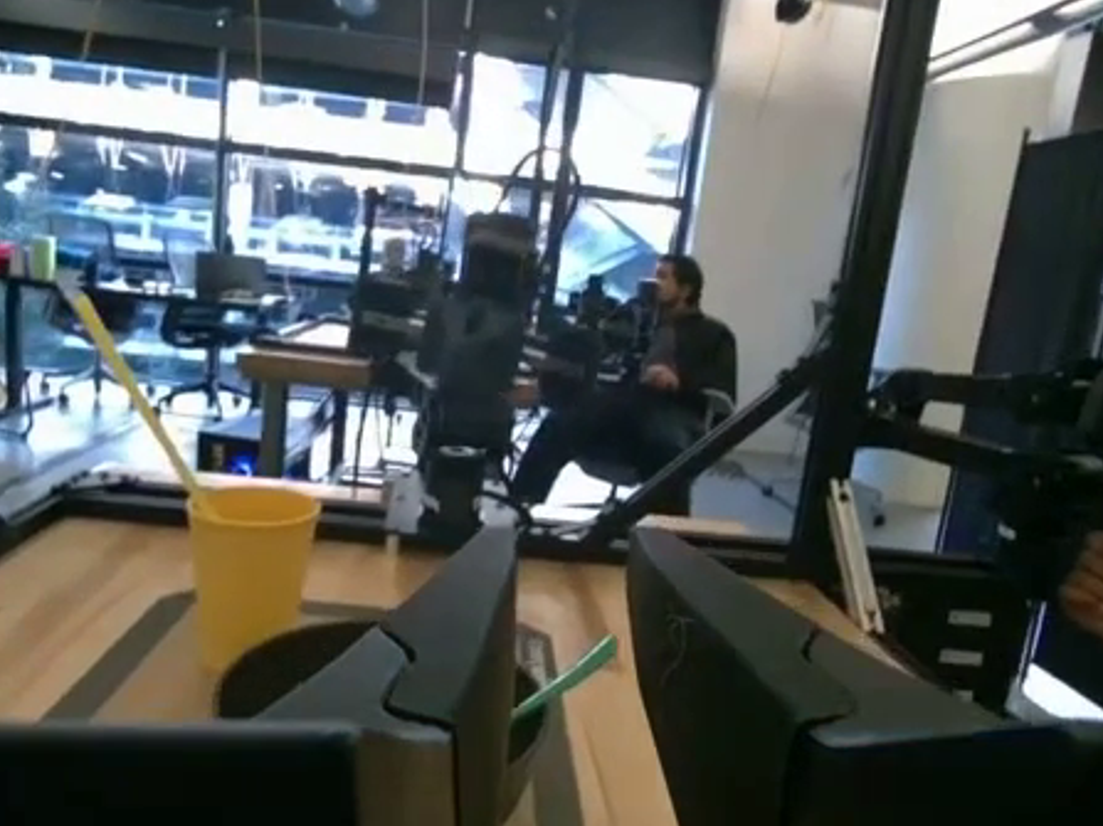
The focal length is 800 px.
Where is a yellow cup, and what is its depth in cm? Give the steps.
Pixel: (255, 541)
Endpoints: (195, 581), (304, 574)
Apparent size = √((304 - 195)² + (581 - 574)²) = 109 px
True size ≈ 6.5 cm
Depth = focal length · true size / apparent size = 800 · 6.5 / 109 = 47.7 cm
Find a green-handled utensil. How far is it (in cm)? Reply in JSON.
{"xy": [539, 701], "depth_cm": 37.3}
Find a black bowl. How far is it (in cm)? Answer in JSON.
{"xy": [292, 654], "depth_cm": 41.2}
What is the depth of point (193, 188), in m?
4.354
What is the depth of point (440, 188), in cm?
436.6
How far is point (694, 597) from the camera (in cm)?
8.2
